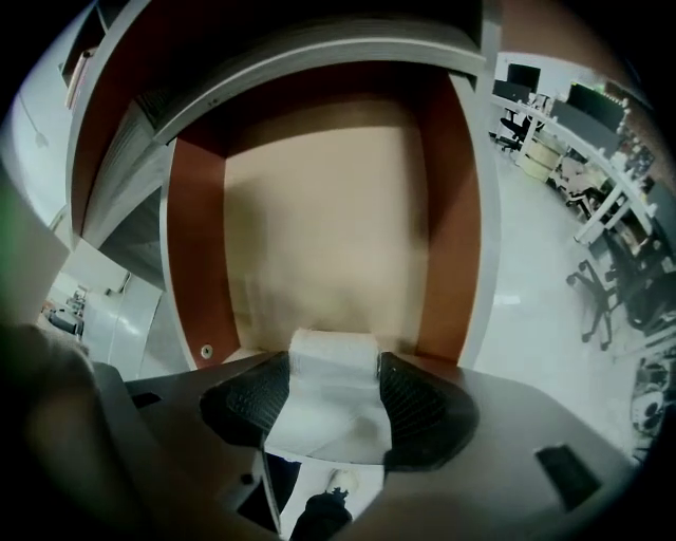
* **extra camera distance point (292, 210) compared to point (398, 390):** 1.9 inches
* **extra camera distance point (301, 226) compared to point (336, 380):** 1.0 inches
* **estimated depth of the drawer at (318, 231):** 4.6 inches
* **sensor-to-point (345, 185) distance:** 4.2 inches
